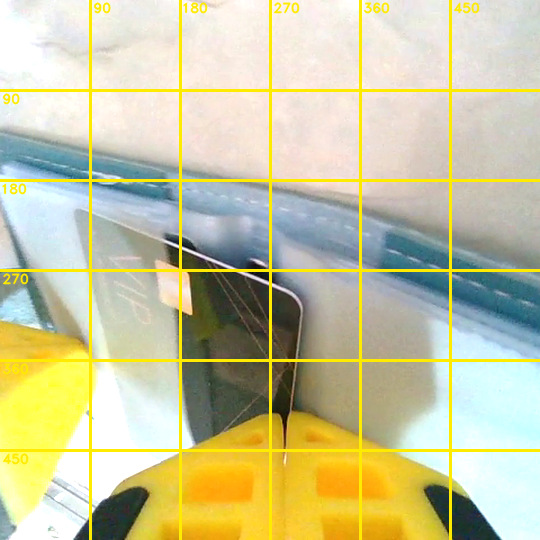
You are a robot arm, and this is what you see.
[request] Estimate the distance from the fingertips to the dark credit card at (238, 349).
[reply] 0.9in.
